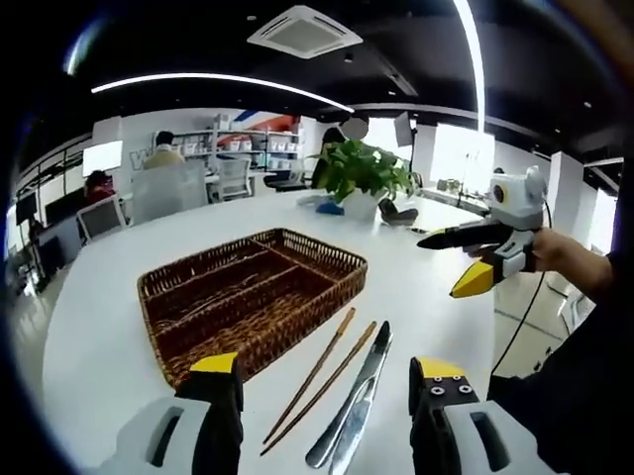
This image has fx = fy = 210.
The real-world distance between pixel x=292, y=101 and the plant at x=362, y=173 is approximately 475.9 centimeters.
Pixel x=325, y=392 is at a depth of 18.8 centimeters.
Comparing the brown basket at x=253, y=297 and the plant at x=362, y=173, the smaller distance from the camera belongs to the brown basket.
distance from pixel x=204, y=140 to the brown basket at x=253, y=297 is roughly 452.9 centimeters
